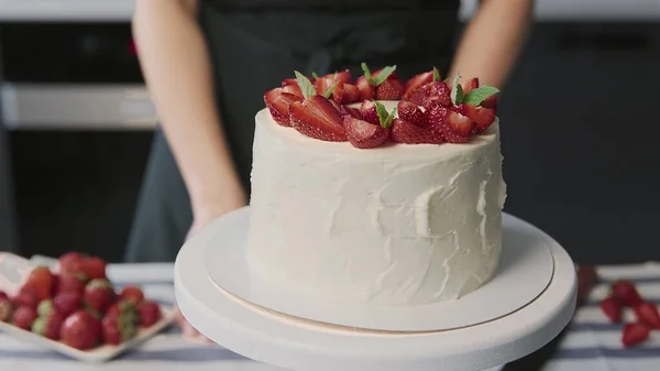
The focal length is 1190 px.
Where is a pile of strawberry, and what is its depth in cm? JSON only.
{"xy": [372, 118], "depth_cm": 81.1}
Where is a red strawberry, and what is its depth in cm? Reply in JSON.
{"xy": [318, 119], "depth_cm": 81.3}
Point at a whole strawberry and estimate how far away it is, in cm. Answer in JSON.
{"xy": [80, 330], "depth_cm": 98.1}
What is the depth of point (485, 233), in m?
0.850
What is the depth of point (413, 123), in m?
0.810
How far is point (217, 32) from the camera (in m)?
1.256
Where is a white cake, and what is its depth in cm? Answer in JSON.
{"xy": [374, 216], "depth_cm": 80.2}
